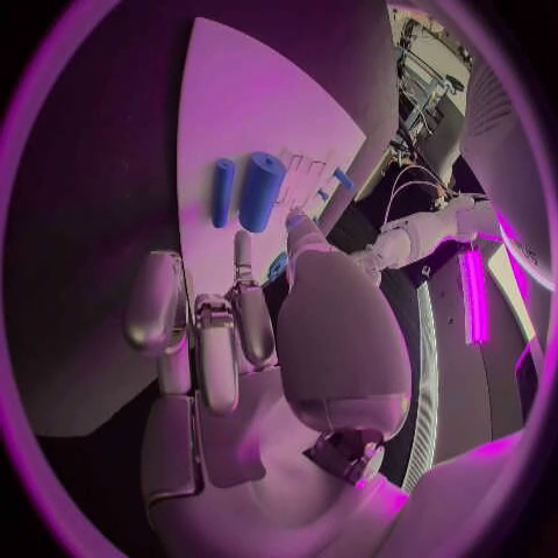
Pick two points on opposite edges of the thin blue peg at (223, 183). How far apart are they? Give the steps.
Physical size ≈ 4.9 cm
Opposite edges: (219, 227), (226, 158)
Size in the image = √((226 - 219)² + (227 - 158)²) = 69 px
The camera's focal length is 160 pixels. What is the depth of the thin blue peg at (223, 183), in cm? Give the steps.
Distance = focal length · physical size / size in the image = 160 · 4.9 / 69 = 11.4 cm
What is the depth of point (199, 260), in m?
0.166
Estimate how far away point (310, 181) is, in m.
0.200
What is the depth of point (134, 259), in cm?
10.1
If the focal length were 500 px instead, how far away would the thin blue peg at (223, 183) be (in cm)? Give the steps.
Distance = focal length · physical size / size in the image = 500 · 4.9 / 69 = 35.5 cm
